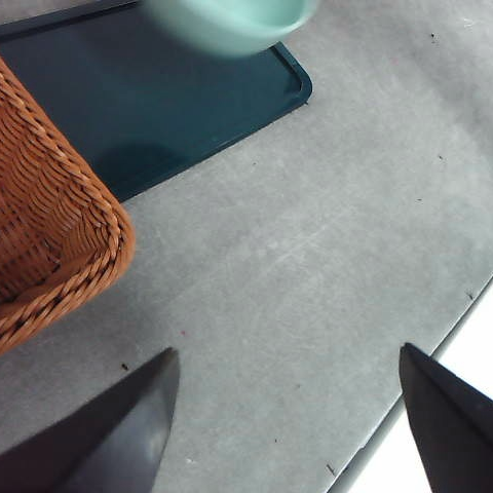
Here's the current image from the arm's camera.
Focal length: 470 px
Operator: How much reach is still needed along the approach axis to get level with the basket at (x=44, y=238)?
A. 0.022m
B. 0.088m
C. 0.044m
D. 0.176m
Robot: D
Operator: How far do I shift left or right to line up with the basket?
A. right: 0.158m
B. left: 0.158m
Robot: B
